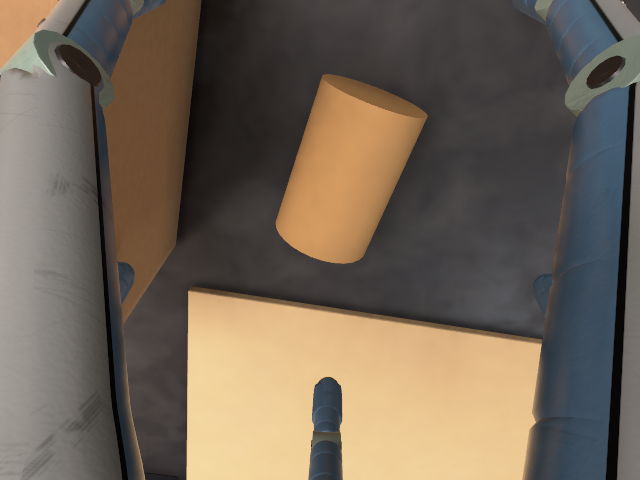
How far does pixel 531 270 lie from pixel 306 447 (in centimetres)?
26.7

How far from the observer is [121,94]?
0.162 metres

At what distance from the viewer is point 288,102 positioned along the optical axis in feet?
0.843

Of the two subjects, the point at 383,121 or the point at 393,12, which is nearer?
the point at 383,121

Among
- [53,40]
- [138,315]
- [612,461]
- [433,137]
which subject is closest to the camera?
[612,461]

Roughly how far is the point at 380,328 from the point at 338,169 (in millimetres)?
163

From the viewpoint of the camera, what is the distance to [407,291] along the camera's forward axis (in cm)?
32.4

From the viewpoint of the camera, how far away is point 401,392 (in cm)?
36.8

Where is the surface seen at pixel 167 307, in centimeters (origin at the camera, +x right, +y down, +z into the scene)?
(-12.3, 5.5, 34.0)

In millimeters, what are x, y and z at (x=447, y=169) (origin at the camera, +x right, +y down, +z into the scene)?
(83, -46, 275)

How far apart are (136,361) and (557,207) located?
1.176 ft

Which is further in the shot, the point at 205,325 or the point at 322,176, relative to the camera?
the point at 205,325

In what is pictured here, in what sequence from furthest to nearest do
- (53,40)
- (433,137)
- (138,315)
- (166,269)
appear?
1. (138,315)
2. (166,269)
3. (433,137)
4. (53,40)

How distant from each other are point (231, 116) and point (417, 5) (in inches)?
4.88

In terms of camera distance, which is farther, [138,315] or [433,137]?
[138,315]

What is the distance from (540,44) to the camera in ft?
0.776

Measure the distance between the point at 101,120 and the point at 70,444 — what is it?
48 mm

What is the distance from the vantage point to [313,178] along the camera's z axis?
0.734 feet

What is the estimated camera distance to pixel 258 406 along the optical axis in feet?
1.258

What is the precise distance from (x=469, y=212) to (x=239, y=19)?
0.189 metres

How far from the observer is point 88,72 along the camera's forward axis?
0.223 feet

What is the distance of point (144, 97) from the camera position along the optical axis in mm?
185

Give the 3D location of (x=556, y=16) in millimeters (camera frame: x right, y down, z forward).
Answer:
(51, -48, 90)
